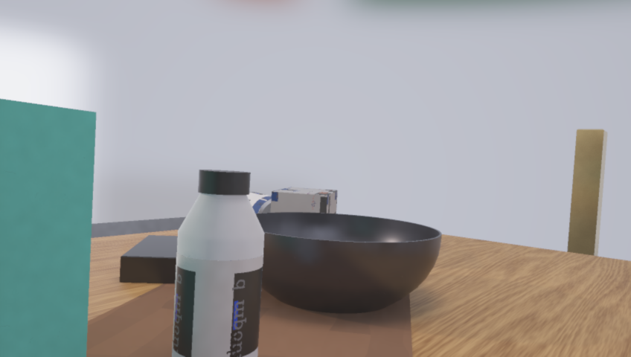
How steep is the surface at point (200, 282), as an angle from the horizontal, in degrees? 90
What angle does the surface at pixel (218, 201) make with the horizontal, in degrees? 63
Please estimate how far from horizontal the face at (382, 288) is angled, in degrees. 56
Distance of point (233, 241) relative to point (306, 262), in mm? 117
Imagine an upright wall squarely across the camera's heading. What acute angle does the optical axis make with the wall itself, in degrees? 88
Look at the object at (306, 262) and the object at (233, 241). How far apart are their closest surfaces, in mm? 68
